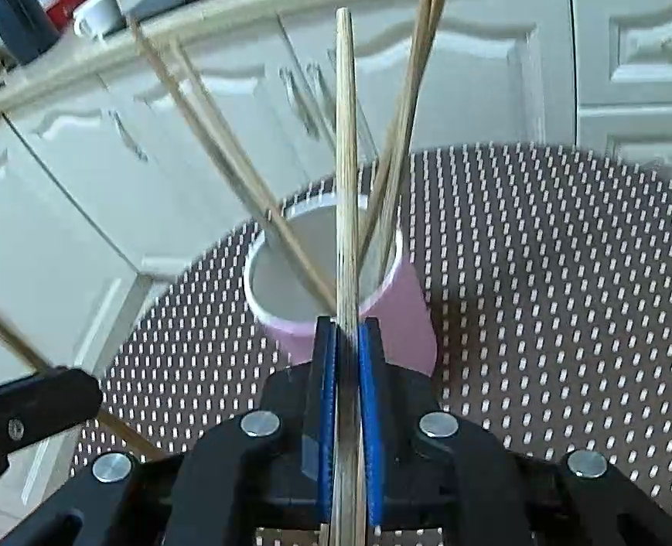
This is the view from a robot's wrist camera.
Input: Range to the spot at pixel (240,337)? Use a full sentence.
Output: From the lens, the spot at pixel (240,337) is about 13.6 inches away.
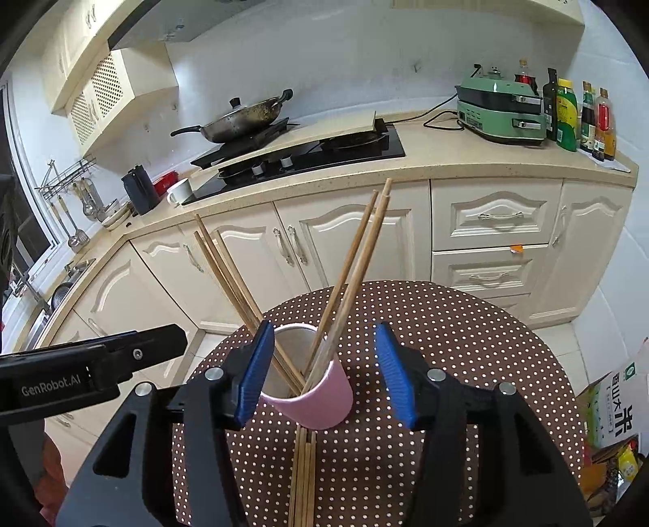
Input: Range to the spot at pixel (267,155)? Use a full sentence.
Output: From the lens, the spot at pixel (267,155) is about 26.7 inches away.
